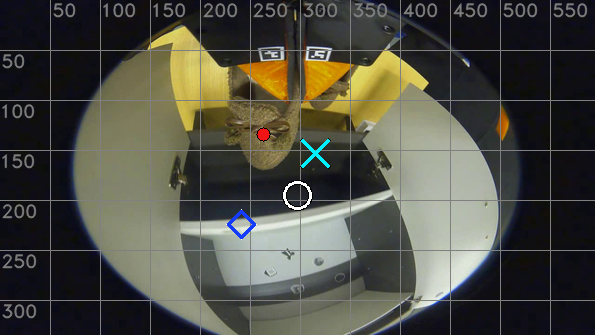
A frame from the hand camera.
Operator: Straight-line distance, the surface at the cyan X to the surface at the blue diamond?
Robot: 29.0 cm
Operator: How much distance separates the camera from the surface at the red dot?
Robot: 14.5 cm
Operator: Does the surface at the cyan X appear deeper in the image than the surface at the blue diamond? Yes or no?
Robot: yes
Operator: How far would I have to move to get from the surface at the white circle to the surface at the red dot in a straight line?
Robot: 40.3 cm
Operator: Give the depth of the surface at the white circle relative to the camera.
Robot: 51.4 cm
